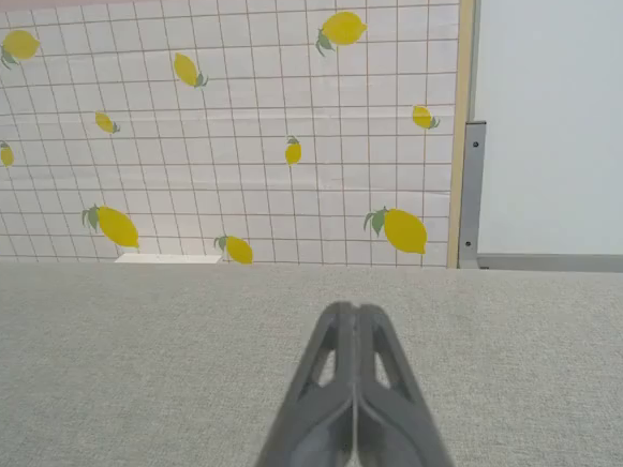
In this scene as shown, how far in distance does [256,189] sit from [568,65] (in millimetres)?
621

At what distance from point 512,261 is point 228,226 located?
0.603 metres

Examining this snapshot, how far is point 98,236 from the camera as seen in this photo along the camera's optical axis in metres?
1.147

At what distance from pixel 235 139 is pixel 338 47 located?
0.249 meters

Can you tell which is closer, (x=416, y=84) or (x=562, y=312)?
(x=562, y=312)

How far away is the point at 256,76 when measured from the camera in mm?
950

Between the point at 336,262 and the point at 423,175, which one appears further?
the point at 336,262

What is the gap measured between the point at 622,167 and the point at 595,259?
202 mm

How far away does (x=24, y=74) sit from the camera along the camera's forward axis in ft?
3.389

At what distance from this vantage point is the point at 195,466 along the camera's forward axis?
278 millimetres

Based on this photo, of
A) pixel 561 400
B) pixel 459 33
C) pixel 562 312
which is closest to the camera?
pixel 561 400

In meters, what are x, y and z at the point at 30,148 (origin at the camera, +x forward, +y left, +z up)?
(1.094, 0.560, 0.169)

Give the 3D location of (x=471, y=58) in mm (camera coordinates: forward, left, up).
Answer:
(877, -263, 286)

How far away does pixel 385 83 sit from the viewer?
2.981 feet

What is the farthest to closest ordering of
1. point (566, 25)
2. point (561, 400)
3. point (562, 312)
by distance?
point (566, 25) > point (562, 312) > point (561, 400)

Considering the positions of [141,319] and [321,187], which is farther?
[321,187]

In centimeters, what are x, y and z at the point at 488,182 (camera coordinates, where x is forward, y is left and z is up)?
(108.2, -36.4, 10.4)

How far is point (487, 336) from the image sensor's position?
1.208ft

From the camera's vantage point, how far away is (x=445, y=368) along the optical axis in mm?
336

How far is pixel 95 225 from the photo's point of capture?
3.728ft

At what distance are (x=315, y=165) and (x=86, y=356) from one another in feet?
2.179

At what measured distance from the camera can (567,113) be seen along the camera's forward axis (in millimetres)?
1003

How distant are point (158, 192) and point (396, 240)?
1.575ft
